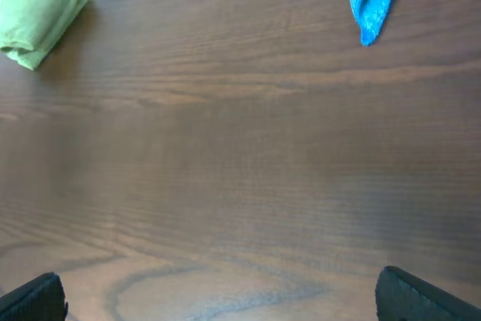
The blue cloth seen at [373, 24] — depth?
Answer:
Judging by eye, the blue cloth seen at [373, 24] is 0.294 m from the camera.
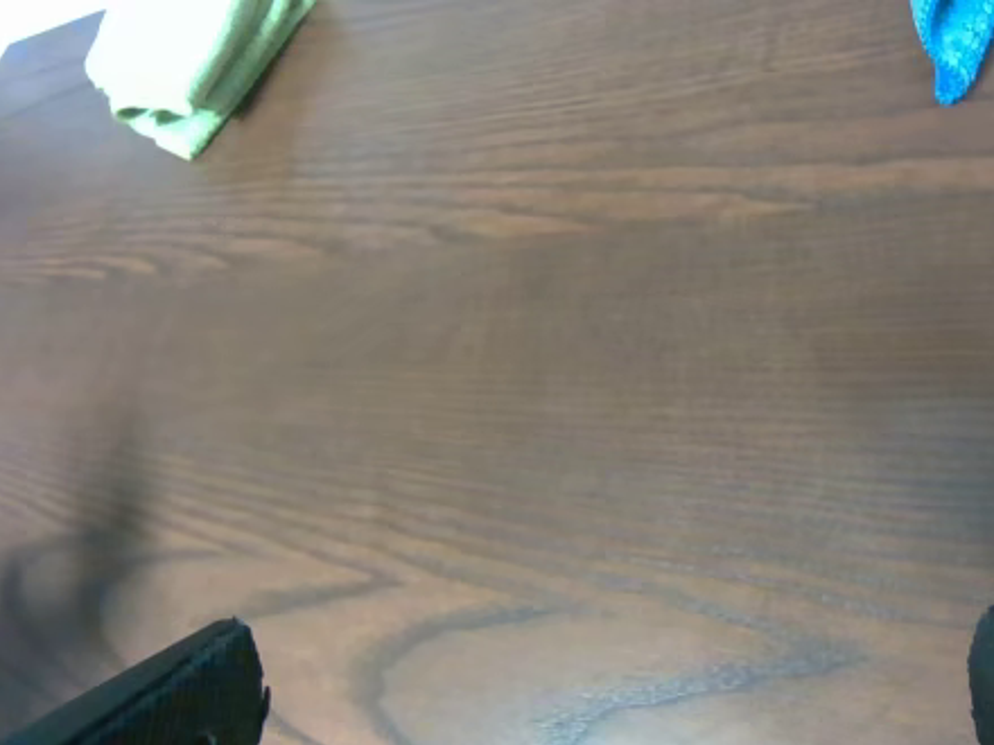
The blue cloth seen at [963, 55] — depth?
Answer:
Judging by eye, the blue cloth seen at [963, 55] is 0.294 m from the camera.
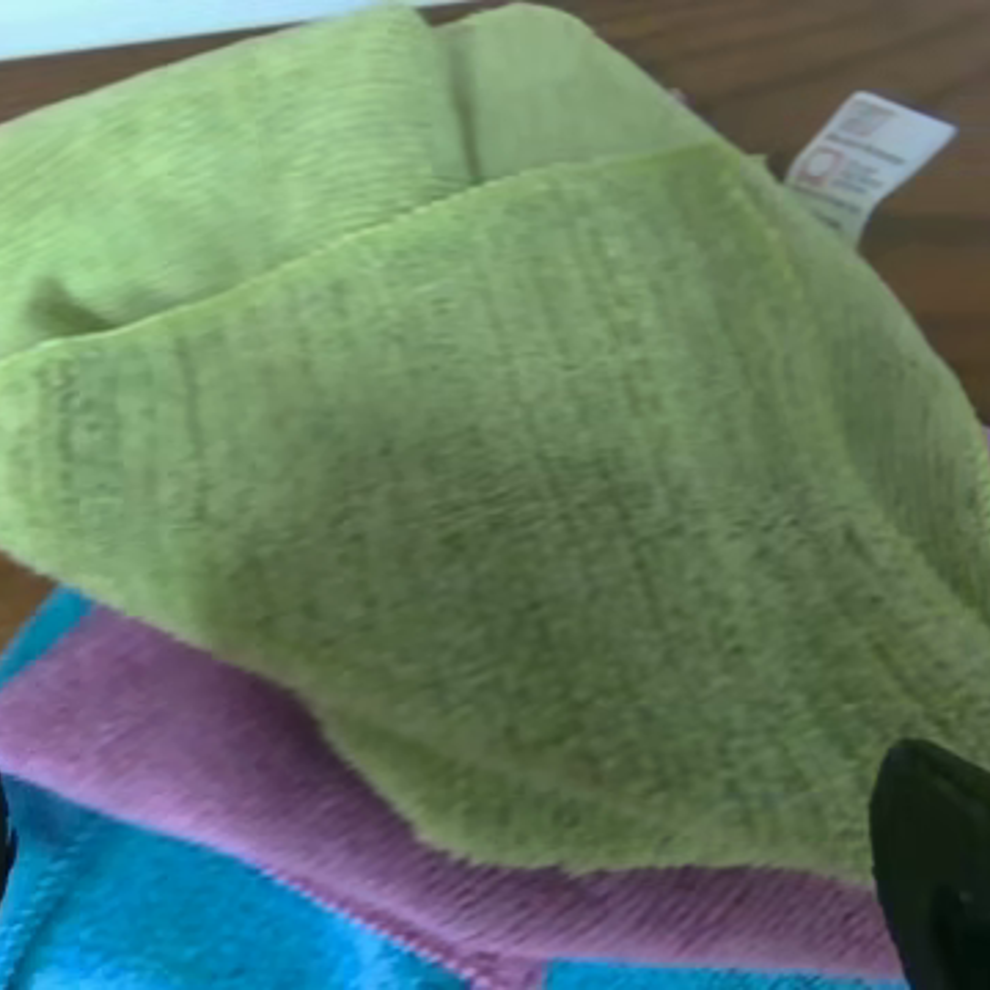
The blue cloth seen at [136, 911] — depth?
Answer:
Judging by eye, the blue cloth seen at [136, 911] is 0.165 m from the camera.
